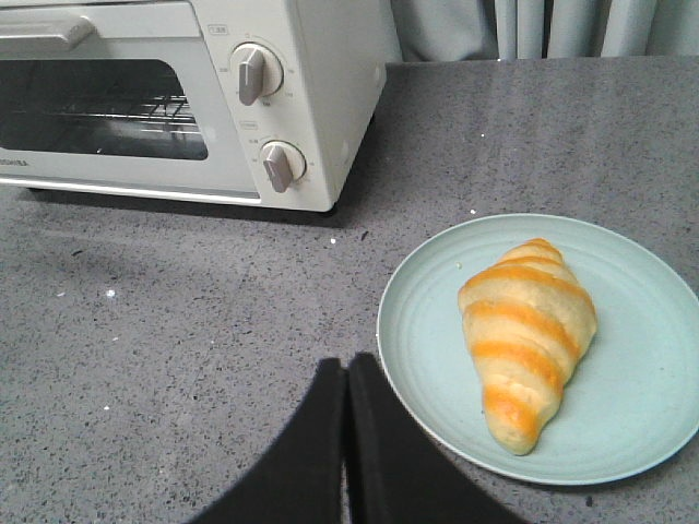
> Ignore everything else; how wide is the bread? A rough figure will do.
About 8 centimetres.
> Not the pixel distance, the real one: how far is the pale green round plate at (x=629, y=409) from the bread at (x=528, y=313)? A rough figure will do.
About 8 centimetres.
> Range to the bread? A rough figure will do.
About 32 centimetres.
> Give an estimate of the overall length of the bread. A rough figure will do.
About 11 centimetres.
